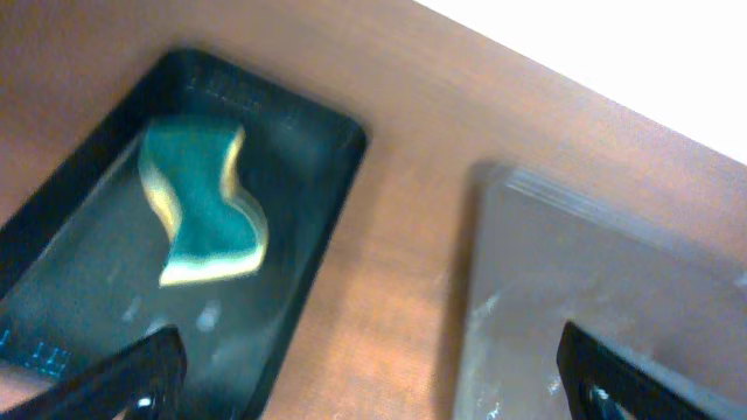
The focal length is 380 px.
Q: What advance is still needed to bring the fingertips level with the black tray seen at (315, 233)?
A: ~0.213 m
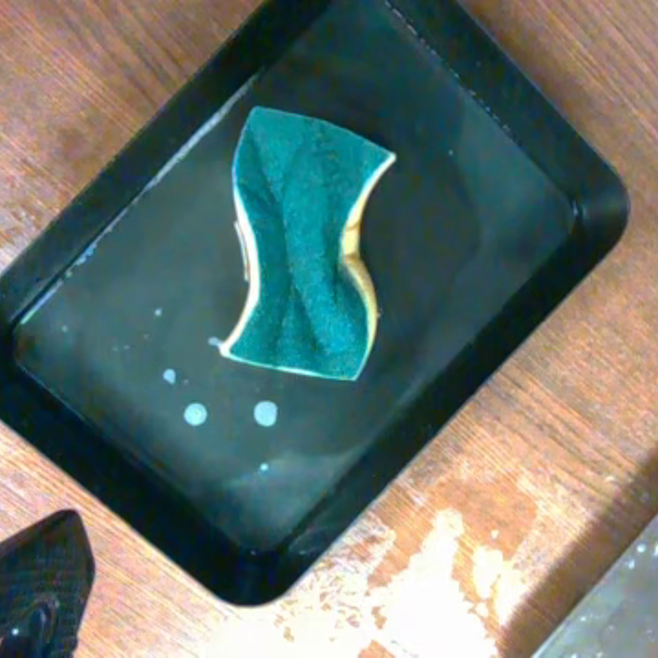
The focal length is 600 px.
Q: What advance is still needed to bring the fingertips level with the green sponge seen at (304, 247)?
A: ~0.188 m
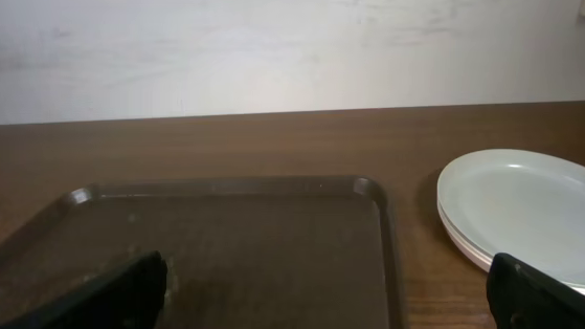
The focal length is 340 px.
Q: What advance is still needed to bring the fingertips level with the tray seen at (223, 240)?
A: ~0.206 m
